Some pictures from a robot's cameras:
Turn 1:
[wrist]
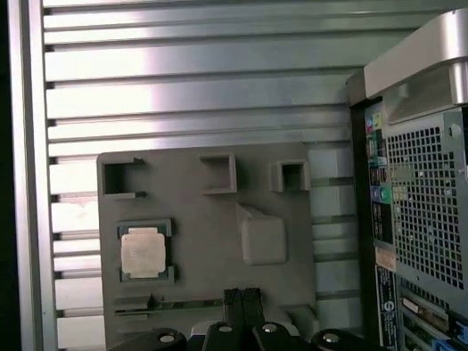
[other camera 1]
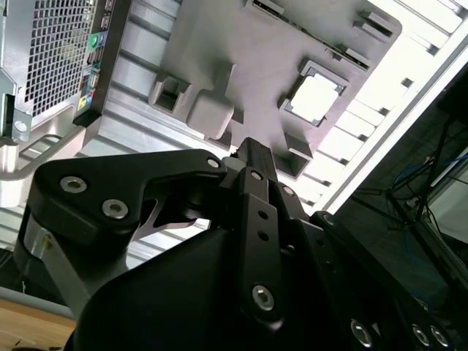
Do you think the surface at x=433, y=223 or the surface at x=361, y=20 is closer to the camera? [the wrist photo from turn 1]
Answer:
surface at x=433, y=223
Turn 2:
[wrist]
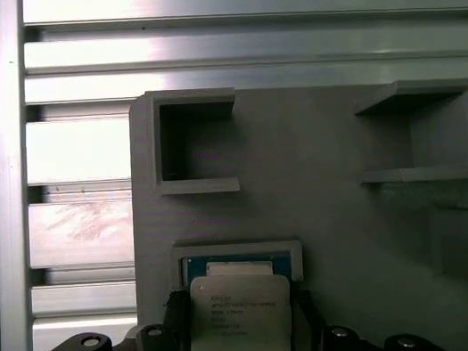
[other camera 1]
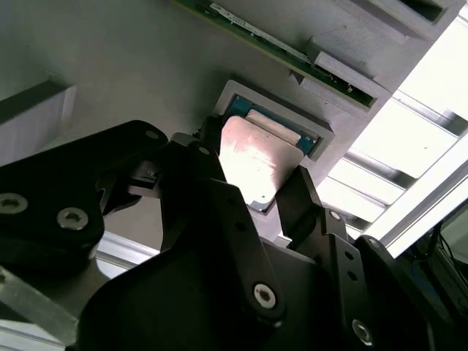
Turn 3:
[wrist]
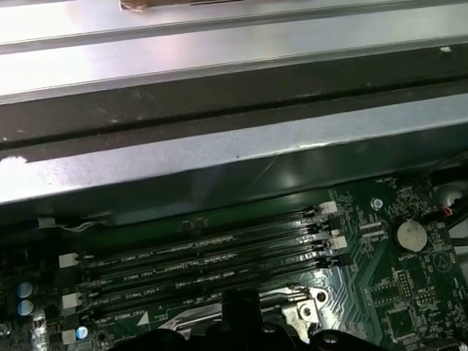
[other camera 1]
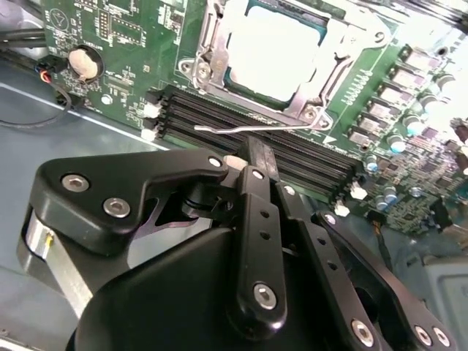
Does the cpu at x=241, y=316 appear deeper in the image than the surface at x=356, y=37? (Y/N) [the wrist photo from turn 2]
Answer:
N
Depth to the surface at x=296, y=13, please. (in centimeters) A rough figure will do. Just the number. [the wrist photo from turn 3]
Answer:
29
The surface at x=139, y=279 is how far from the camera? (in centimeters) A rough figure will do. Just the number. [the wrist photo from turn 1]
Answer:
35
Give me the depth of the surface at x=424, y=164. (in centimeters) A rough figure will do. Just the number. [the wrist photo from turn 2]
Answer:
16
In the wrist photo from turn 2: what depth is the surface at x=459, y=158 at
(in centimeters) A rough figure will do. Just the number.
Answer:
14
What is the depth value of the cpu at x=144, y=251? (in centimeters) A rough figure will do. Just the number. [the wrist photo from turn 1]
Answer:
34
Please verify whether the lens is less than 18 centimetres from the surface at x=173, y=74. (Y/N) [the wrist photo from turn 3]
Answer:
N
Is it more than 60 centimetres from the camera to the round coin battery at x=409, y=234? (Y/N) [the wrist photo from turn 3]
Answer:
N
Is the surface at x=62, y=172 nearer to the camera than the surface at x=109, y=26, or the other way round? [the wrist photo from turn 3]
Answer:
surface at x=62, y=172
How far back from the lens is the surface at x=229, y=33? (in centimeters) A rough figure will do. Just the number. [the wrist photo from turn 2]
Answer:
18
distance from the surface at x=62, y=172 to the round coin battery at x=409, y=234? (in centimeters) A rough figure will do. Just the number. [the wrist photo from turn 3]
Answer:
22
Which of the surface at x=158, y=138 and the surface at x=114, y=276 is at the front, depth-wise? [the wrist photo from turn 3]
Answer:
surface at x=158, y=138
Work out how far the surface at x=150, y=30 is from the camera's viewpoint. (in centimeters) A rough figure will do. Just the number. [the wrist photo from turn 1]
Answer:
37
